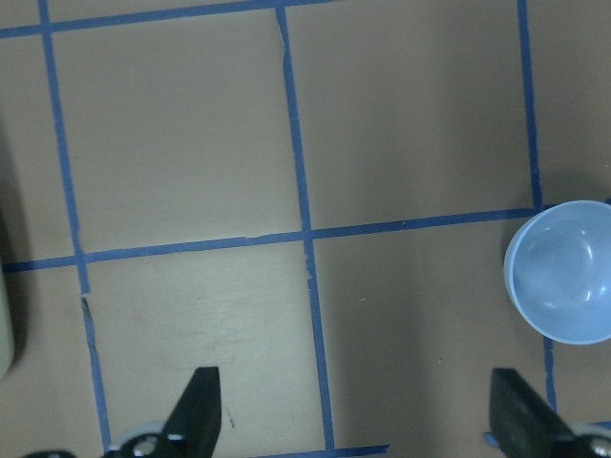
Prompt: How much distance lies between point (11, 314) and point (525, 332), point to point? Measure in mm. Just the number.
Response: 552

Prompt: how far away is point (423, 137) from the camera in this shot
Measure in mm. Just the number.
Response: 455

Prompt: How far apart, point to point, are point (61, 439) and point (172, 363)? Measure in mm. Just the number.
Response: 155

Prompt: What's the camera's distance to point (11, 314)? Measure in mm. Just the number.
Response: 479

Prompt: If I'm looking through this camera, how far away is point (525, 332)? Measure in mm. Just the number.
Response: 468

Prompt: Tell me how far into the scene point (513, 328) sits, measured from the camera. Measure in mm. Just the number.
Response: 468

Prompt: Need depth of point (61, 439) from the camera. Measure in mm. Just the number.
Response: 489

